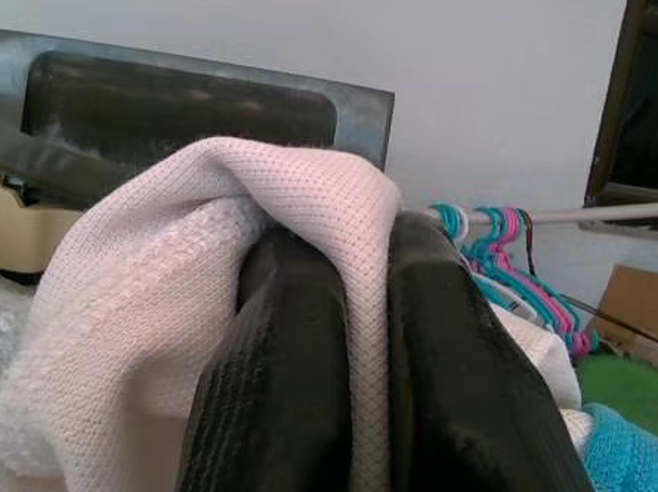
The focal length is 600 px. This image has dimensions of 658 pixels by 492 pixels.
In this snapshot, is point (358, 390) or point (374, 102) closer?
point (358, 390)

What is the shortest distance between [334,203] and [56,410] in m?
0.043

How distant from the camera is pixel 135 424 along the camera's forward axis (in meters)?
0.079

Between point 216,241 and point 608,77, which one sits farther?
point 608,77

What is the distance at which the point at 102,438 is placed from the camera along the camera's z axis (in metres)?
0.074

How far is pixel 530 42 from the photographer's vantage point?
0.862 meters

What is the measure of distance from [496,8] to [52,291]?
35.05 inches

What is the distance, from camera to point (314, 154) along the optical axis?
0.082m

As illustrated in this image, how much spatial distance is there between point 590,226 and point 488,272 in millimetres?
250

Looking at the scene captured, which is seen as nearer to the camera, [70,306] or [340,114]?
[70,306]

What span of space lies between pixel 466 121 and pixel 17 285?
0.680 metres

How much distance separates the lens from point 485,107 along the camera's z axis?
0.867 meters

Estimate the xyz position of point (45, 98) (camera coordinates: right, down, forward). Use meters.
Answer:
(-0.334, -0.174, 0.675)

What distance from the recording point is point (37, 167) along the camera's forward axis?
2.262 feet

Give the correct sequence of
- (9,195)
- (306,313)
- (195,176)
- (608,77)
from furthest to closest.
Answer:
(608,77), (9,195), (195,176), (306,313)

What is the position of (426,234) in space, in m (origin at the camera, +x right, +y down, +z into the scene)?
(0.013, -0.002, 0.080)

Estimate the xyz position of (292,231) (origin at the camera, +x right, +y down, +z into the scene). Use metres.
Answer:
(-0.005, -0.002, 0.081)

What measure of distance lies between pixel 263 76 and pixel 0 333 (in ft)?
1.583

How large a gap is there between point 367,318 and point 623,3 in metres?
0.975

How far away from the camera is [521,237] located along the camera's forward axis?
92.2 cm

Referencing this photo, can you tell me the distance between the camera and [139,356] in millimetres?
78

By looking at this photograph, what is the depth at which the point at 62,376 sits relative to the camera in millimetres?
74

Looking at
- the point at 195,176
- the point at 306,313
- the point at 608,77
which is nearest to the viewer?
the point at 306,313
